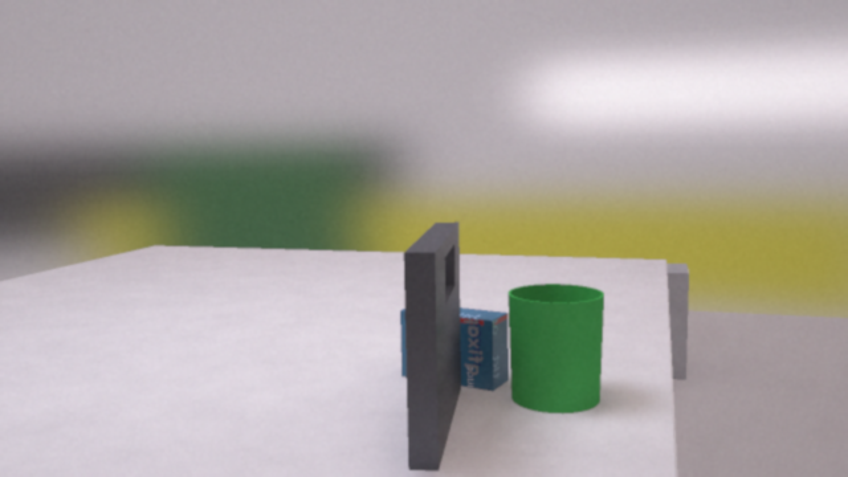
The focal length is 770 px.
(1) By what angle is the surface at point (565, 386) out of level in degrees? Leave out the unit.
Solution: 88
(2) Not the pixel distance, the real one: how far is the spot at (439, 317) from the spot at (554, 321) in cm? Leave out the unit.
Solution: 14.1
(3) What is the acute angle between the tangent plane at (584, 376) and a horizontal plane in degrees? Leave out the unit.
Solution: 88
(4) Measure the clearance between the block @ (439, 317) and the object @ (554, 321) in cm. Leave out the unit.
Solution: 4.7
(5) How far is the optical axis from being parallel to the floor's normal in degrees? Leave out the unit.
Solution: 82
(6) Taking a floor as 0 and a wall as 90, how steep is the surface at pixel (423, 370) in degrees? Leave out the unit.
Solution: 90
